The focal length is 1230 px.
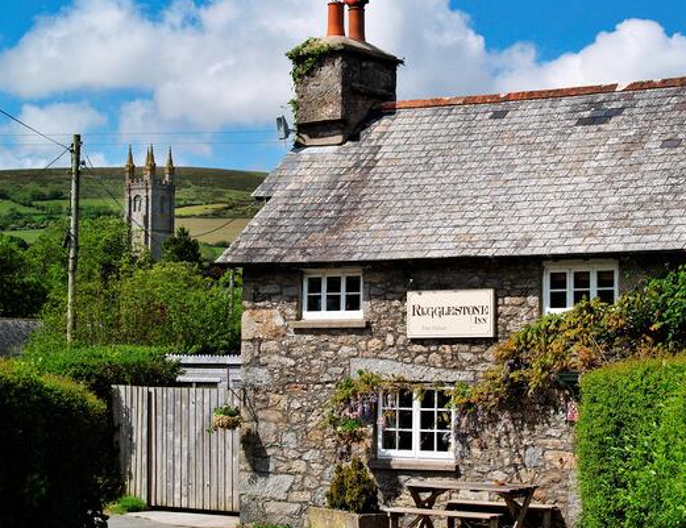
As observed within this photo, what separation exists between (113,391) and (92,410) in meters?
8.60

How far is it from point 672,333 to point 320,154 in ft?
20.6

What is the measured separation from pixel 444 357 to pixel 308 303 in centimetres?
214

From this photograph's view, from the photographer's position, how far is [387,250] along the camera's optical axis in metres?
15.8

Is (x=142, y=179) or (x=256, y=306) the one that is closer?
(x=256, y=306)

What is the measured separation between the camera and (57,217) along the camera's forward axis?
175 ft

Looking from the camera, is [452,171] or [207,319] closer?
[452,171]

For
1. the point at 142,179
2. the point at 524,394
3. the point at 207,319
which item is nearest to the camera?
the point at 524,394

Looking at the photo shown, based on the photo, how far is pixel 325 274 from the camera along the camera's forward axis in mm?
16442

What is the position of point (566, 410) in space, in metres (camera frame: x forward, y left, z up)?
(14.54, -2.65, -1.73)

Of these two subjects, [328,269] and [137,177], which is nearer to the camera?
[328,269]

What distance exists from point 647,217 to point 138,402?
808cm

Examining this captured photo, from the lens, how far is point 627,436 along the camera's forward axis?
1107 centimetres

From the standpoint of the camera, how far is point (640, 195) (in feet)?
49.6

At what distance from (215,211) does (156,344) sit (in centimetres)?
2290

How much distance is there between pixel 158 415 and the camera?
18100 millimetres

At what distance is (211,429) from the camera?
17.4 m

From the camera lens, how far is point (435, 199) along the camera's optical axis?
1641cm

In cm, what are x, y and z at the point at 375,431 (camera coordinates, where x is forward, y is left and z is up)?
(1586, -42, -216)

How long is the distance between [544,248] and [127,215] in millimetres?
47707

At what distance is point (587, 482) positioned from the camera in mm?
11831

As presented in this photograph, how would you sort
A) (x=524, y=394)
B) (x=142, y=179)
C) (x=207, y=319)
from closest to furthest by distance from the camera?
(x=524, y=394) → (x=207, y=319) → (x=142, y=179)

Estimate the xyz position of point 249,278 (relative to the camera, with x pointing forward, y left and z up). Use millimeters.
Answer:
(16813, 1277, -198)
